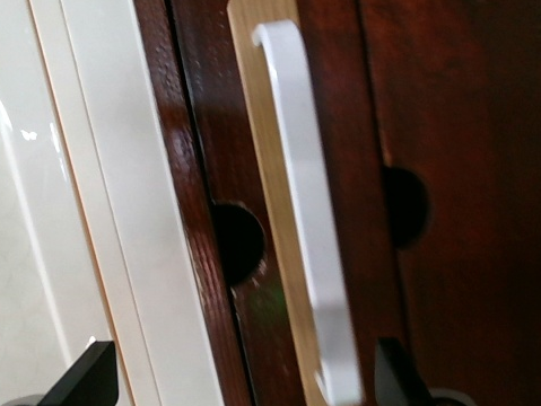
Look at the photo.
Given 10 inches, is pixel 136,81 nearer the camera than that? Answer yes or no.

Yes

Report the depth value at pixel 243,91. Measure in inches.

7.4 inches

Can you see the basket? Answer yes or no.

No

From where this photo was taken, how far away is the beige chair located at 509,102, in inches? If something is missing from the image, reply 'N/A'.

N/A

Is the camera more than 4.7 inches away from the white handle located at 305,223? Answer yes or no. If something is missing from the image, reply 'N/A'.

Yes

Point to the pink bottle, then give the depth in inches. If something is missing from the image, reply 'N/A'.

N/A

